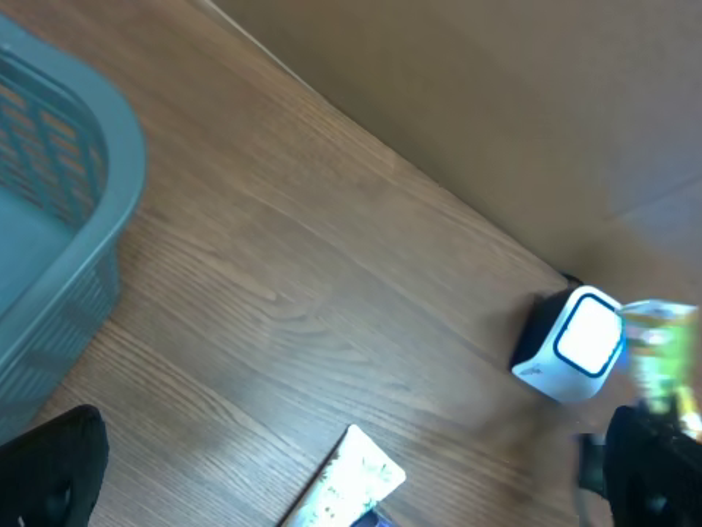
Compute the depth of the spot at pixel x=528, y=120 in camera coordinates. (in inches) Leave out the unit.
19.9
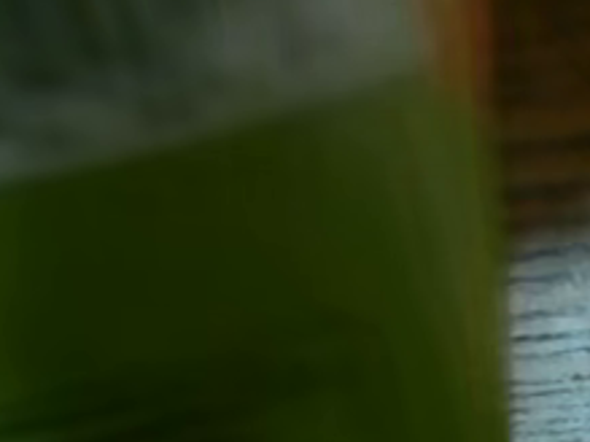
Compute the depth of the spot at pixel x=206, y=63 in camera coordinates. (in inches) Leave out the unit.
3.2
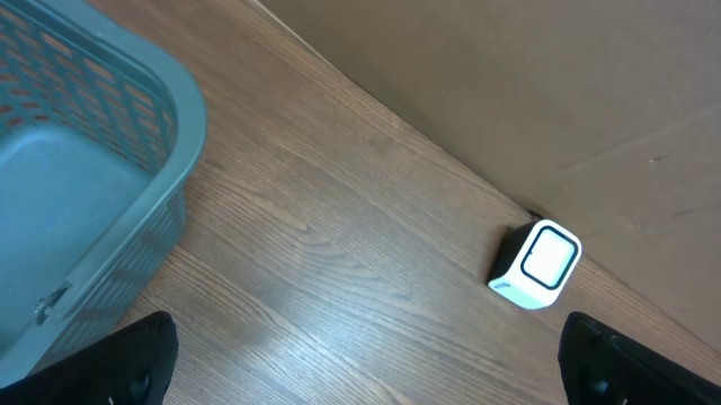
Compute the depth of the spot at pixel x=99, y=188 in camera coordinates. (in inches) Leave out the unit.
18.6
